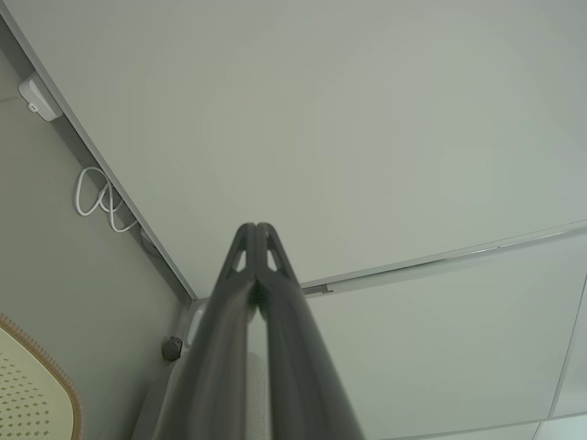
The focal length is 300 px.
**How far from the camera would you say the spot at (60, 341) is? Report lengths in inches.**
Approximately 21.1 inches.

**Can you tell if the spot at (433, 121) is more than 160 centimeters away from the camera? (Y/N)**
N

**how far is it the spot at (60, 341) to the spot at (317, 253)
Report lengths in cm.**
Around 64.2 centimeters.

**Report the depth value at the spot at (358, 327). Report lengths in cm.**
Roughly 106.7 centimeters.

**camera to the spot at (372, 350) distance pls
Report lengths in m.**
Somewhere near 1.146 meters.

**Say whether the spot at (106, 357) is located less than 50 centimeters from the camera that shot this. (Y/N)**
N

